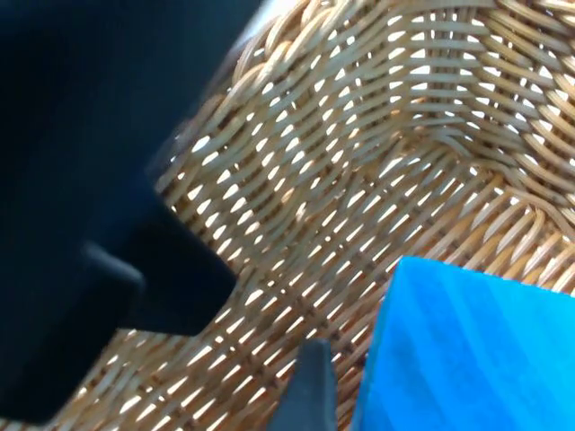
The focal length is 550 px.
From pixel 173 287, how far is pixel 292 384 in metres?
0.049

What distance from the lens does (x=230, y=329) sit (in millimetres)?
178

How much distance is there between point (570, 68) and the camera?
168 mm

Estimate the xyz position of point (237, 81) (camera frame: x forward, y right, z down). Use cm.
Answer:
(15.4, -1.4, -4.2)

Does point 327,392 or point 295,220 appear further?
point 295,220

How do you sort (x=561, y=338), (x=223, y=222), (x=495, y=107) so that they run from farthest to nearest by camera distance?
(x=495, y=107), (x=223, y=222), (x=561, y=338)

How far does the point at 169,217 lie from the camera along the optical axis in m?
0.122

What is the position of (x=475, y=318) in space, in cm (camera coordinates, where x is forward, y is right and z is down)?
(12.1, 4.1, 1.9)

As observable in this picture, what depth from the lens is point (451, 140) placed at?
0.667ft

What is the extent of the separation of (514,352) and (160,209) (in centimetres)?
8.1

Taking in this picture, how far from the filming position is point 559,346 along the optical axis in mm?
116

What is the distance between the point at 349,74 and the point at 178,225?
0.275 ft

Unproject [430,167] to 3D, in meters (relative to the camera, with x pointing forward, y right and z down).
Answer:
(0.203, 0.053, -0.024)

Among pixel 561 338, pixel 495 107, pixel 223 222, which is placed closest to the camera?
pixel 561 338

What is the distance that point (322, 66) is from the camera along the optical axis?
16.8 centimetres

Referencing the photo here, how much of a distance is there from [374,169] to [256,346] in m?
0.076

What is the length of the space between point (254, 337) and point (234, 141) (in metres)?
0.063

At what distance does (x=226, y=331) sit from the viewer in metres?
0.178

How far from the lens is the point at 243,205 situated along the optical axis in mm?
173

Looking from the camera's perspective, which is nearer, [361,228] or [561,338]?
[561,338]

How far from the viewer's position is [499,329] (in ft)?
0.391

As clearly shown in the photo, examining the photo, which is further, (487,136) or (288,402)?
(487,136)

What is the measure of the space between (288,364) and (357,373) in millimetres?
22
